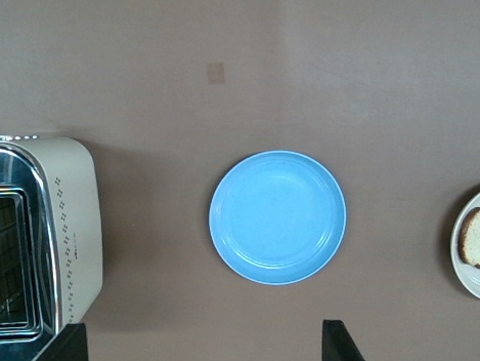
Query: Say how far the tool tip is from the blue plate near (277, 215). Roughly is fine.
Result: The blue plate near (277, 215) is located 43 cm from the end effector's fingertips.
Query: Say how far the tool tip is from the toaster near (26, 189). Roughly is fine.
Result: The toaster near (26, 189) is located 31 cm from the end effector's fingertips.
